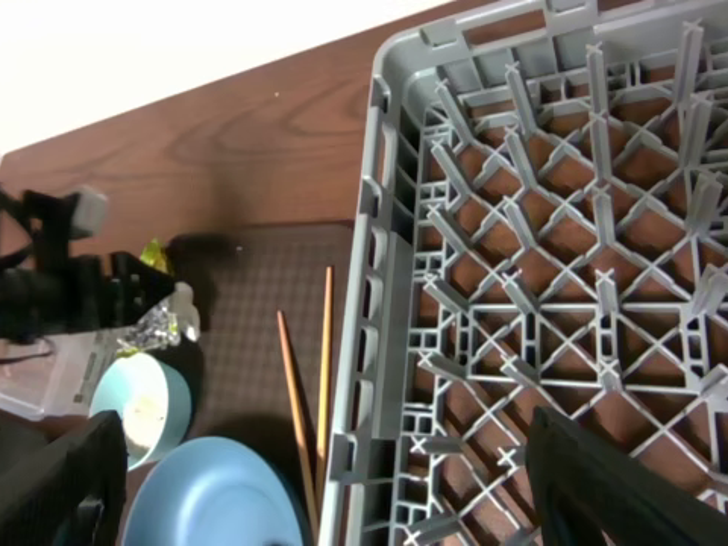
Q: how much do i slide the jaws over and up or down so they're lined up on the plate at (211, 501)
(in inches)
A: 4.5 to the left; 12.6 down
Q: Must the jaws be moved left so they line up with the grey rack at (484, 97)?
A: no
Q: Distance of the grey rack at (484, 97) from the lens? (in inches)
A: 17.5
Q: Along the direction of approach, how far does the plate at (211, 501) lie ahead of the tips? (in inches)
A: 10.2
